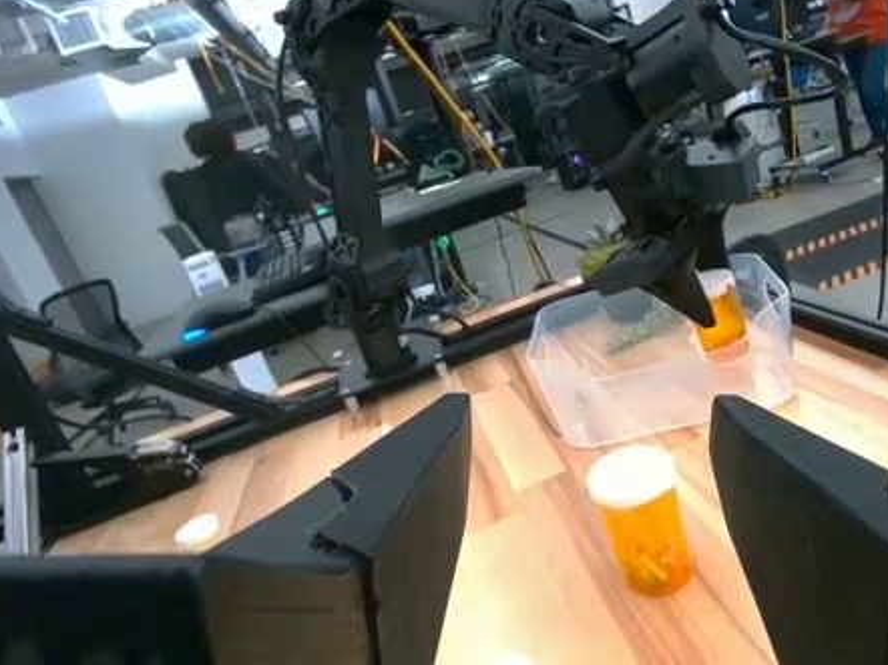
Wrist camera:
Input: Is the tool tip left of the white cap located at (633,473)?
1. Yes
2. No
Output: 1.
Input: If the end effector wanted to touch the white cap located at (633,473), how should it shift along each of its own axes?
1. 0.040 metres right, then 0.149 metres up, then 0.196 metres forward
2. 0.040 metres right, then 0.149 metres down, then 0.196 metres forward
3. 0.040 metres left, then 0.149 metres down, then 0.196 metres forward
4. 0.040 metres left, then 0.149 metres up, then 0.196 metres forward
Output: 2.
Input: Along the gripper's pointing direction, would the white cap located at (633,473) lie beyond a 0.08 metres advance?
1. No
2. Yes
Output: 2.
